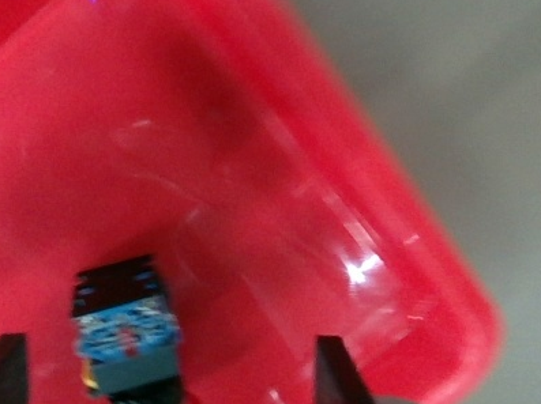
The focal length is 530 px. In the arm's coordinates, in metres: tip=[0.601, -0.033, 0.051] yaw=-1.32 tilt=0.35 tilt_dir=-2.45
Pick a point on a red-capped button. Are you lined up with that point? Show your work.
Red-capped button: pixel (126, 343)
Going straight down, the gripper lands at: (158, 249)
Offset right in the picture ≈ -0.016 m
Offset up in the picture ≈ -0.023 m
Picture right, in the arm's axes = (cos(yaw), sin(yaw)) = (cos(-1.32), sin(-1.32)) = (0.248, -0.969)
Picture up, in the arm's axes = (-sin(yaw), cos(yaw)) = (0.969, 0.248)
Move = offset right * picture right + offset up * picture up = -0.016 * (0.248, -0.969) + (-0.023) * (0.969, 0.248) = (-0.026, 0.010) m
Target = tip + move = (0.601, -0.033) + (-0.026, 0.010) = (0.575, -0.023) m
Distance to move = sqrt((-0.026)^2 + 0.010^2) = 0.028 m
Lined up (within 0.02 m)? 0.028 >= 0.02, so no
